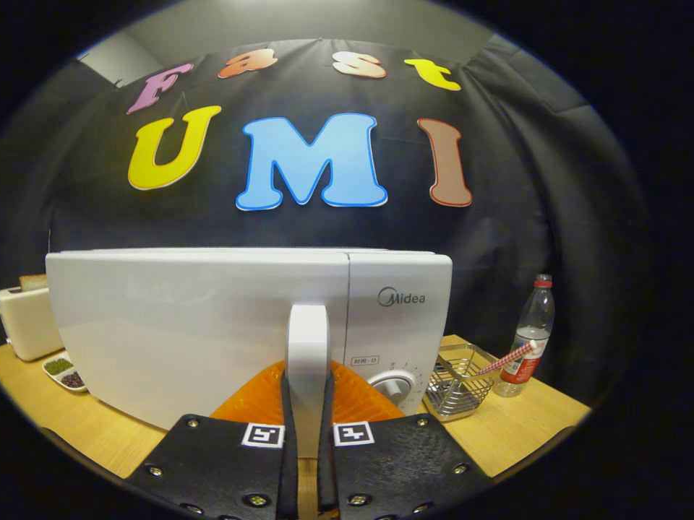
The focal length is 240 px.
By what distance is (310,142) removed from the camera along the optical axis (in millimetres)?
499

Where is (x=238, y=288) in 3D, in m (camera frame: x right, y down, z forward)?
(-0.061, 0.019, 0.124)

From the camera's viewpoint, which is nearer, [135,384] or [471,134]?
[135,384]

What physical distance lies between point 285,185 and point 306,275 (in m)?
0.432

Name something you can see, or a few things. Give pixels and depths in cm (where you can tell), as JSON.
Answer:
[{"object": "plastic bottle", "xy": [526, 334]}, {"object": "bench", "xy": [77, 425]}, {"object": "round dial", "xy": [392, 384], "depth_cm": 13.6}, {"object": "toaster", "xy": [26, 321]}, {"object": "microwave", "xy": [199, 325], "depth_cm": 11.9}, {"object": "wire basket", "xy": [457, 390]}]

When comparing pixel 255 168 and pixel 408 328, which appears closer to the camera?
pixel 408 328

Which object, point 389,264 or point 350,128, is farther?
point 350,128

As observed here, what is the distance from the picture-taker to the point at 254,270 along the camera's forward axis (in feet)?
0.412

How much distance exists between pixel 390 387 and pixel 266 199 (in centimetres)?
48.6

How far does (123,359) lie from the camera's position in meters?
0.106

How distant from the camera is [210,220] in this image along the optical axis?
1.585 feet

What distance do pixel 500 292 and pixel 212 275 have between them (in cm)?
67.2

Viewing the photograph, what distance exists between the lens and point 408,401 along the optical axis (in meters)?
0.150

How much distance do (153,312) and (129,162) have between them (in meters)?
0.719

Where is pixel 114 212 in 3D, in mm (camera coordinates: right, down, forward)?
(-657, -174, 420)

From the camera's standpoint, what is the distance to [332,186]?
502mm

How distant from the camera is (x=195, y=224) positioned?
1.569ft

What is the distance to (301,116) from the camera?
19.63 inches
